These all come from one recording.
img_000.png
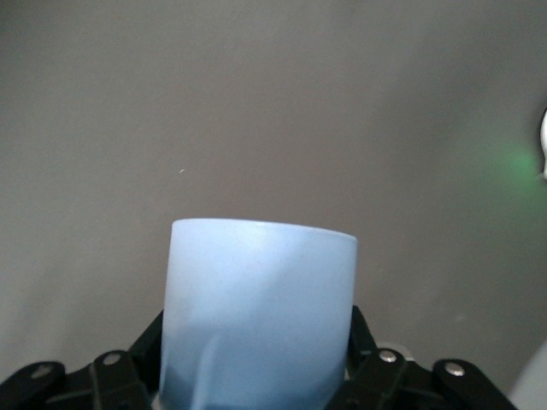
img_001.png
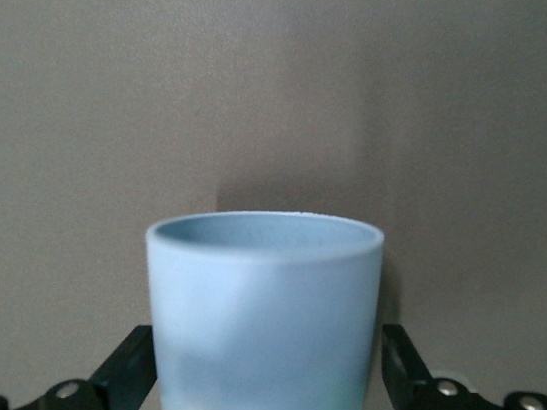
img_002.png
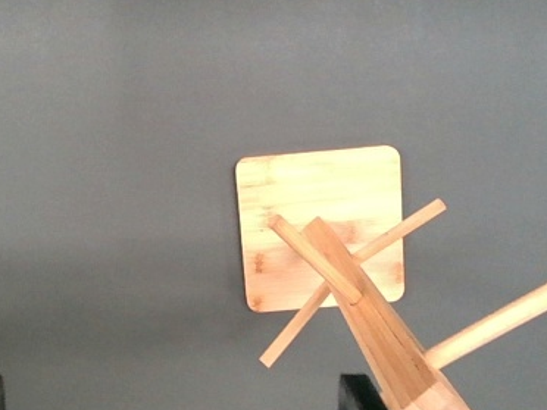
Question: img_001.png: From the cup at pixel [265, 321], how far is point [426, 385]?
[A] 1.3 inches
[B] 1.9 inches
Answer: B

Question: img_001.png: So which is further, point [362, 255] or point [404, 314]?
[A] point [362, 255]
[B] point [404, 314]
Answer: B

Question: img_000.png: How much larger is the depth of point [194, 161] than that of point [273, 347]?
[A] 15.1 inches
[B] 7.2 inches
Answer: A

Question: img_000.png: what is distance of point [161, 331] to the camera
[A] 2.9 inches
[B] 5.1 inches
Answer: B

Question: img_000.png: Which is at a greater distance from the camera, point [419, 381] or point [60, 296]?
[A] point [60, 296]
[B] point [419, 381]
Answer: A

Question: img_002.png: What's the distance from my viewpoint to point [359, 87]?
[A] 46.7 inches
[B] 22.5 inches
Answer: B

